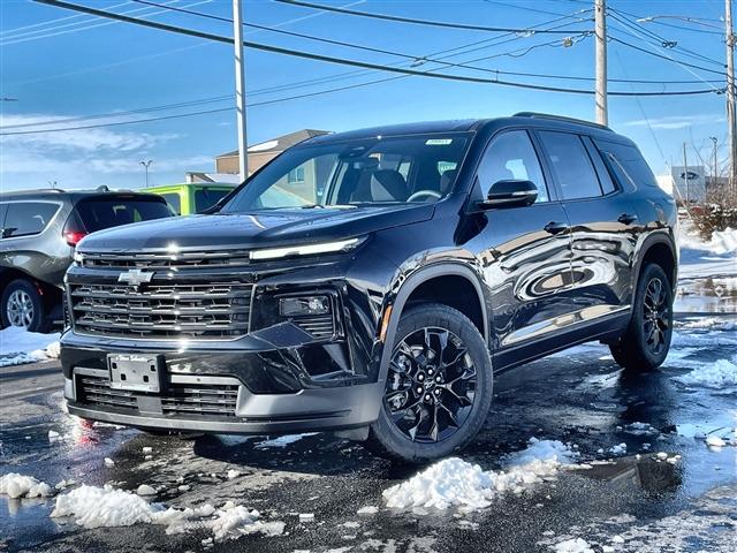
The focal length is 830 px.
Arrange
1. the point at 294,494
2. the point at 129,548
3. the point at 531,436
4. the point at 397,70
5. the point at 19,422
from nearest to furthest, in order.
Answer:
the point at 129,548 < the point at 294,494 < the point at 531,436 < the point at 19,422 < the point at 397,70

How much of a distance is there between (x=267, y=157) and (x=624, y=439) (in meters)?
58.5

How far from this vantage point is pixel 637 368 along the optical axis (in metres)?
6.82

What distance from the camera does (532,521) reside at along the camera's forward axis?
348cm

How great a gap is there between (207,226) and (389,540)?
1.83 meters

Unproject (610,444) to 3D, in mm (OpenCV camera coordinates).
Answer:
(1364, 943, 4656)

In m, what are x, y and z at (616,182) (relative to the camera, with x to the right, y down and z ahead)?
(1.91, -0.72, 6.36)

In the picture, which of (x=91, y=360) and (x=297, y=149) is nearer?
(x=91, y=360)

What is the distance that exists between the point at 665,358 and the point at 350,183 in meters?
3.40

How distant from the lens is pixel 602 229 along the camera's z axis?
5.87m

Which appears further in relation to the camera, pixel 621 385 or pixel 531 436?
pixel 621 385

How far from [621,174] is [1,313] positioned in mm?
7667

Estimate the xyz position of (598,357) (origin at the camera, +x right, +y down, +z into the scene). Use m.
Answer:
(2.13, 0.75, 7.66)

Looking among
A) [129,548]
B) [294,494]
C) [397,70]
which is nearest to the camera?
[129,548]

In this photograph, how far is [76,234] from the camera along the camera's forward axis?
966 centimetres

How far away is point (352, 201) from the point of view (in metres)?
5.14

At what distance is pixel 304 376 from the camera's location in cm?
374

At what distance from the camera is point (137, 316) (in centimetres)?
404

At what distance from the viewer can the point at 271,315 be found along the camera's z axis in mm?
3768

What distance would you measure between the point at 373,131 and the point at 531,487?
8.99 ft

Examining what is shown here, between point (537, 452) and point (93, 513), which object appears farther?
point (537, 452)

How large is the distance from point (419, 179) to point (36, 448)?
284cm

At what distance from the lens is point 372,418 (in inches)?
152
